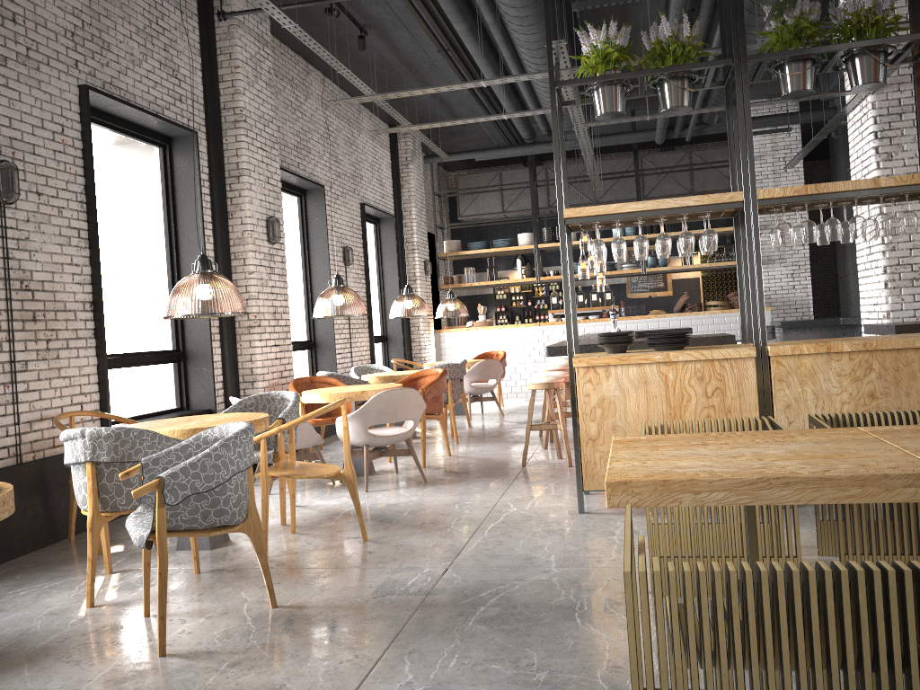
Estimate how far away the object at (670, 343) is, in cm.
542.4
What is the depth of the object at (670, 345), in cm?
542.3
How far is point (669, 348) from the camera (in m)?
5.407
